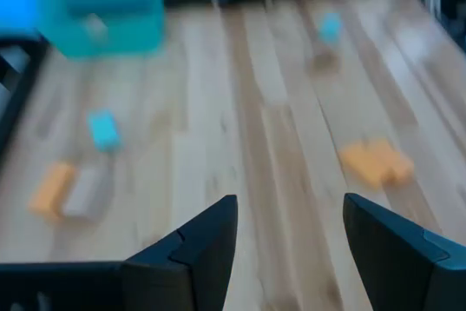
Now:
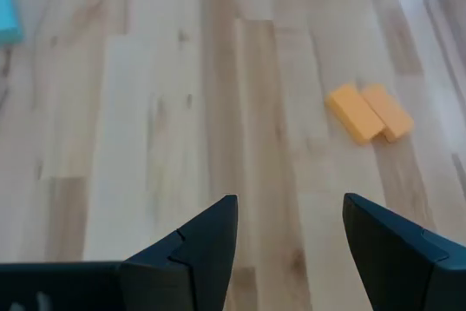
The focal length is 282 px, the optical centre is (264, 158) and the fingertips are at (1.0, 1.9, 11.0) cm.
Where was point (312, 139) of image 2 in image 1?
[331, 189]
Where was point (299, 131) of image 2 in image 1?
[321, 184]
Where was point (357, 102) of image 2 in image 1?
[363, 155]
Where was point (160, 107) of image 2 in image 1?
[214, 180]
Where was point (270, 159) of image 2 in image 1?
[300, 208]
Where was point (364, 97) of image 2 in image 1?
[369, 150]
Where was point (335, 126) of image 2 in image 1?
[351, 177]
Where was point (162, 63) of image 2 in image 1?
[211, 148]
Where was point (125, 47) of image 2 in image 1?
[186, 141]
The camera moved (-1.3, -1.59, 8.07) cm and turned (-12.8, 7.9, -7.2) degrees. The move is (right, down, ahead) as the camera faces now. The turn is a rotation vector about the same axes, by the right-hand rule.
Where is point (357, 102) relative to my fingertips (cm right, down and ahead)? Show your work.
Same point in image 1: (363, 155)
Lens distortion: small
With the camera's turn undone = (363, 155) rotated by (12.8, -7.9, 7.2) degrees = (326, 102)
Parallax in x = 326 − 357 = -31 px
Pixels from centre = 326 − 264 = 62 px
Depth = (focal length × move right − pixels from centre × move ahead) / parallax = (282 × (-1.3) − 62 × 8.07) / (-31) = (-366.6 − 500.34) / (-31) = -866.94 / (-31) = 28.0 cm
Right of the camera = (x − centre x) × depth / focal length = (357 − 264) × 28.0 / 282 = 9.2 cm
Down from the camera = (y − centre y) × depth / focal length = (102 − 158) × 28.0 / 282 = -5.6 cm
Offset = (right, down, depth) − fingertips = (9.2, -5.6, 28.0) − (1.0, 1.9, 11.0) = (8.2, -7.5, 17.0) cm
Would closing now pinch that exact spot? no
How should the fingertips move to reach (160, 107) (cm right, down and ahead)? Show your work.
Same point in image 1: (214, 180)
Lens distortion: small, but there's too little parallax to triangulate reliably
Estimated depth ≈ 26.6 cm
Right of the camera = (x − centre x) × depth / focal length = (160 − 264) × 26.6 / 282 = -9.8 cm
Down from the camera = (y − centre y) × depth / focal length = (107 − 158) × 26.6 / 282 = -4.8 cm
Offset = (right, down, depth) − fingertips = (-9.8, -4.8, 26.6) − (1.0, 1.9, 11.0) = (-10.8, -6.7, 15.6) cm
Would closing now pinch that exact spot? no
